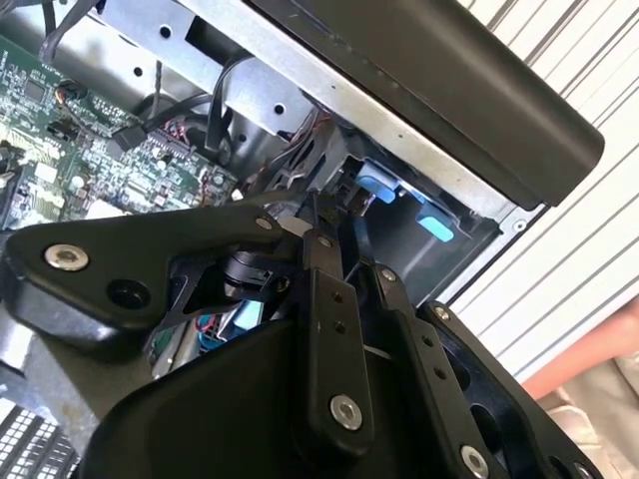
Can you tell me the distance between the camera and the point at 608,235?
1.147 feet

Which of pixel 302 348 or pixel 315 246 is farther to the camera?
pixel 315 246

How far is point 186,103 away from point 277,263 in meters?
0.196

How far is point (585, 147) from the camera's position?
0.140m

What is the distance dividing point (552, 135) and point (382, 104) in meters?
0.061

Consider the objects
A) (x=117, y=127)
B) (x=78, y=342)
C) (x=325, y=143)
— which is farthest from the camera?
(x=117, y=127)

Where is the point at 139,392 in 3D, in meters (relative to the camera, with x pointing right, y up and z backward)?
(-0.028, -0.024, -0.060)

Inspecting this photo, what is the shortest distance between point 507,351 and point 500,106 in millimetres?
359

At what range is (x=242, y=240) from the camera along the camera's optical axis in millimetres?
102

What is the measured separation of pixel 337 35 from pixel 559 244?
1.063 feet

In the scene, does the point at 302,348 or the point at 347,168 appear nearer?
the point at 302,348

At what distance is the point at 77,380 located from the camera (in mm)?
61

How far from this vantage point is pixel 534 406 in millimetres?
91

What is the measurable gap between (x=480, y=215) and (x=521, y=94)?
0.044 meters

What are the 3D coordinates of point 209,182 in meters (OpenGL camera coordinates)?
(-0.082, 0.042, -0.296)

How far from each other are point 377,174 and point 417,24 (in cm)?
5.4

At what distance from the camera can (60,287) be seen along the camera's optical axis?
0.063 m

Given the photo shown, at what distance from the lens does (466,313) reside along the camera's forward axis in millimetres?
390

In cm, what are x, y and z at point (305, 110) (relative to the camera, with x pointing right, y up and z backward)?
(-0.7, 6.4, -19.8)

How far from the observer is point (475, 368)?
10.1cm

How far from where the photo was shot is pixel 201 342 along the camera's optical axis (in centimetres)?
25.7

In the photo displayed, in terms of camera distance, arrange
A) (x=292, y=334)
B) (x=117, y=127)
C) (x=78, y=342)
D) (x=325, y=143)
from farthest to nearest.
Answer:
(x=117, y=127) → (x=325, y=143) → (x=292, y=334) → (x=78, y=342)

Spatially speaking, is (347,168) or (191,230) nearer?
(191,230)
